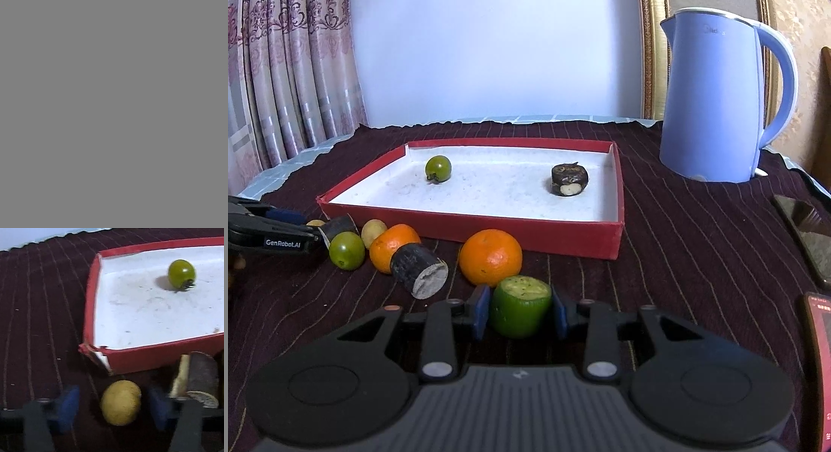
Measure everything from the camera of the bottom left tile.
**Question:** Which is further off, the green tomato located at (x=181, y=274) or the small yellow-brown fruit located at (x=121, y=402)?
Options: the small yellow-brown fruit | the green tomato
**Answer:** the green tomato

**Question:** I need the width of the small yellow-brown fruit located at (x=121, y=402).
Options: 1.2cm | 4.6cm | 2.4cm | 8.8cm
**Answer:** 2.4cm

